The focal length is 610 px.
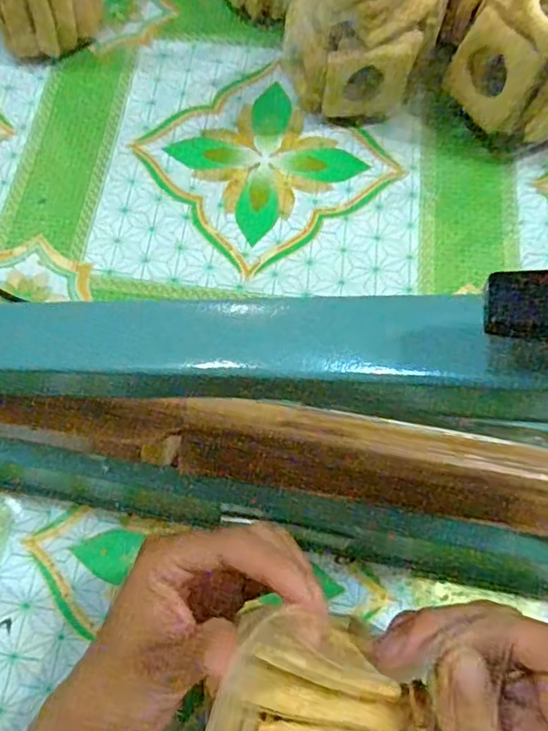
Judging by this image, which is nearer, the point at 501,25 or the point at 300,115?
the point at 501,25

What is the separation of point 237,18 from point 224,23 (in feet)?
0.039

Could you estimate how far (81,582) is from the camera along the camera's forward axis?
33.4 centimetres

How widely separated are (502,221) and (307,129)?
15.6 cm

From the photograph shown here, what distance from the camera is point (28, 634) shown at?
32.2cm

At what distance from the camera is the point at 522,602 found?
0.358 m

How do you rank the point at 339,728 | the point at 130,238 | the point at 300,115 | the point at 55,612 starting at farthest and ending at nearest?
1. the point at 300,115
2. the point at 130,238
3. the point at 55,612
4. the point at 339,728

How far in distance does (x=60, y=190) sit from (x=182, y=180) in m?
0.090

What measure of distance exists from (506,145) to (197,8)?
275 mm

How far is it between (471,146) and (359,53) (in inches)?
4.51

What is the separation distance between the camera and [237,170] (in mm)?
448

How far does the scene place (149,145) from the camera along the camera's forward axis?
449mm

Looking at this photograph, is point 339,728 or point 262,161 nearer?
point 339,728

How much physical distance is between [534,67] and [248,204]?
20.5 cm

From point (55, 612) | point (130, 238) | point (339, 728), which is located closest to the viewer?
point (339, 728)

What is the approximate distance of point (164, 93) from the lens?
1.538 ft

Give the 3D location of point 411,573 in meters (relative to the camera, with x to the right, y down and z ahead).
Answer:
(0.075, 0.116, 0.355)

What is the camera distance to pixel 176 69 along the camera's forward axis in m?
0.480

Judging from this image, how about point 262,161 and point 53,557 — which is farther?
point 262,161

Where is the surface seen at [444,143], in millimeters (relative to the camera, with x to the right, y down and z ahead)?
(124, -165, 469)

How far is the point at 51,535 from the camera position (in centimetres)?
34.0

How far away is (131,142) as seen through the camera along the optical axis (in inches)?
17.66

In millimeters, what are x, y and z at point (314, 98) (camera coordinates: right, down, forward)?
(28, -197, 454)
